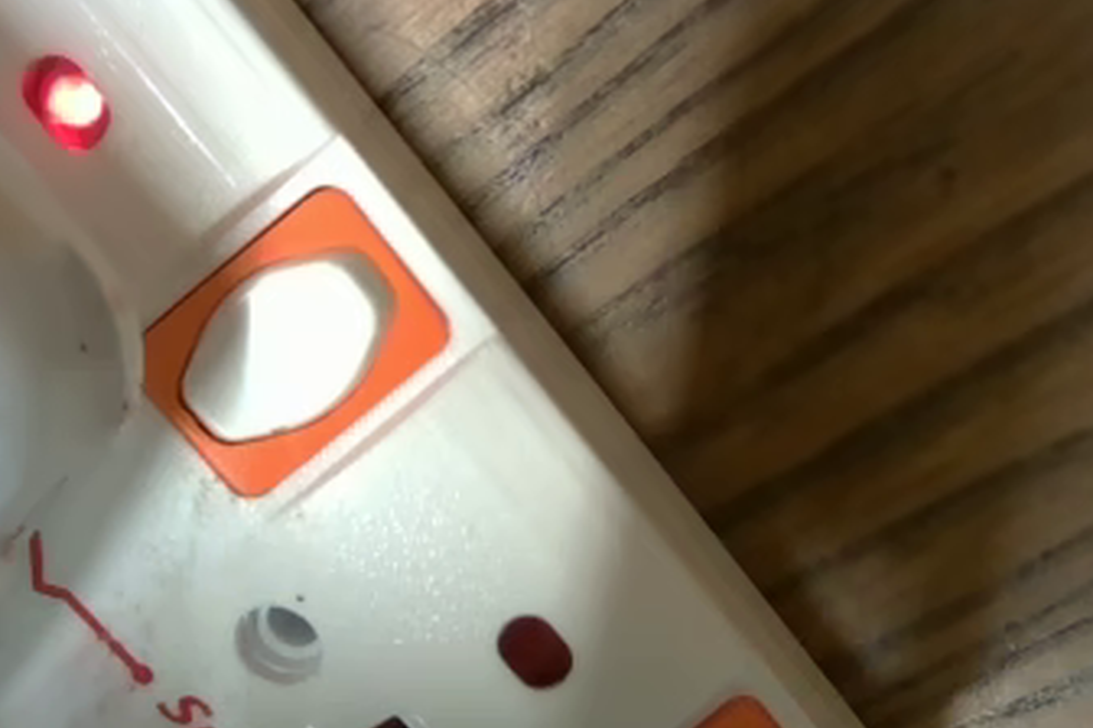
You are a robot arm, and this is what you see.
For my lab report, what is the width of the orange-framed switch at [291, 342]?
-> 2.1 cm
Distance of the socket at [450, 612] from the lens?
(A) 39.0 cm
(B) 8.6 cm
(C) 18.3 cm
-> B
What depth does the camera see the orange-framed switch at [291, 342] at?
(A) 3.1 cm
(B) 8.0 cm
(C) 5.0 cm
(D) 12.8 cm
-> B
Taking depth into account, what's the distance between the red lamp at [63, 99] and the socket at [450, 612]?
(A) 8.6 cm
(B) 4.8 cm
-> B
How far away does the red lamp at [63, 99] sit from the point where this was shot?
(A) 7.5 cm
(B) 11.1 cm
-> A
